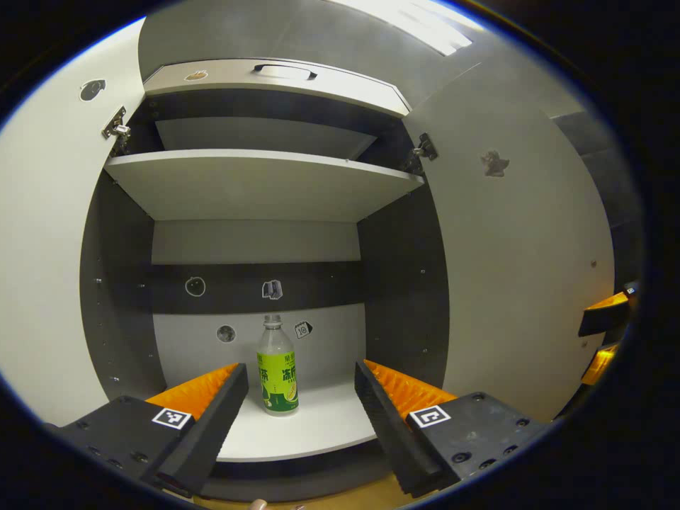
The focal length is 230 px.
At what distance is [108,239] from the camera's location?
0.191 m

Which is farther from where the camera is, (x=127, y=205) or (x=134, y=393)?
(x=127, y=205)

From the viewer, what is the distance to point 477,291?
0.268 metres

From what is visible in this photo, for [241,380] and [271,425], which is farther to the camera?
[271,425]

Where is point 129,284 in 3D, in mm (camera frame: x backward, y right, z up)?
(-255, -346, -56)

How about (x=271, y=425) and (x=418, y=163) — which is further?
(x=418, y=163)

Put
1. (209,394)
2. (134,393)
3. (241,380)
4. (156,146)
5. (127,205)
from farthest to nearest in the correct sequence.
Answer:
(156,146) → (127,205) → (134,393) → (241,380) → (209,394)

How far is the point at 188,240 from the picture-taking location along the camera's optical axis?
1.340 feet

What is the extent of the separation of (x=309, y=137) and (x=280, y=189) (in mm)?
182

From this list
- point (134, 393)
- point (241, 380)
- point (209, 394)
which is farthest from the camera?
point (134, 393)

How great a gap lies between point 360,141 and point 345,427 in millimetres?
639

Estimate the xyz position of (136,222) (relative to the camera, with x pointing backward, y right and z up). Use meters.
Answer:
(-0.284, -0.363, 0.072)

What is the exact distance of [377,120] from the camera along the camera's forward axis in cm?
37.6

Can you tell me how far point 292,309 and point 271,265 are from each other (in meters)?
0.118

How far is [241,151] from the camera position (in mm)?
244

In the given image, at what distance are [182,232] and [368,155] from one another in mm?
475

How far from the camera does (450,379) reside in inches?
11.08

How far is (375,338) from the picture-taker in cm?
50.8

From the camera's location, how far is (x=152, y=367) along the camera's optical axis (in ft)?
0.909

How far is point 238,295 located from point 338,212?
30.1cm

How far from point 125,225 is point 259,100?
1.088 feet

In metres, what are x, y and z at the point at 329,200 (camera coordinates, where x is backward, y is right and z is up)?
(-0.426, -0.018, 0.120)

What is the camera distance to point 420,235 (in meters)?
0.387
